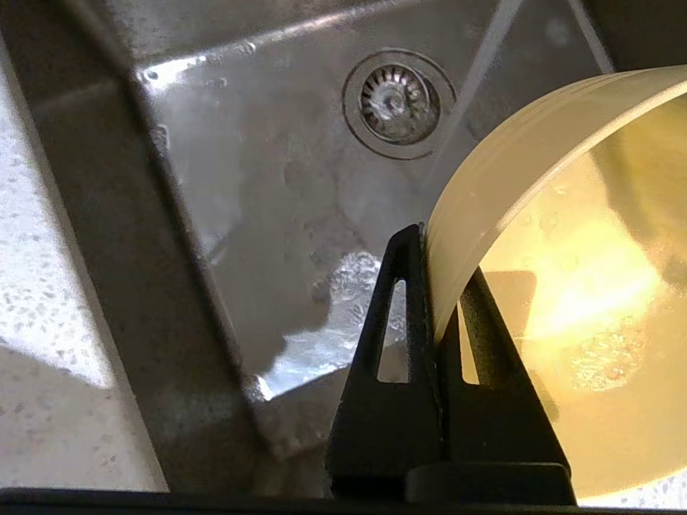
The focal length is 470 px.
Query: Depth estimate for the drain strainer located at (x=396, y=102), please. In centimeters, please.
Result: 47.0cm
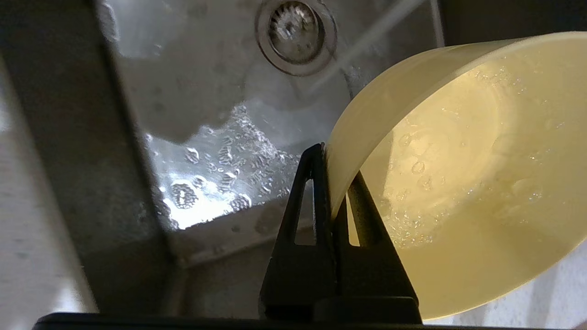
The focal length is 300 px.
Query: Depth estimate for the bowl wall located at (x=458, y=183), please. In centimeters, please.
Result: 16.5cm
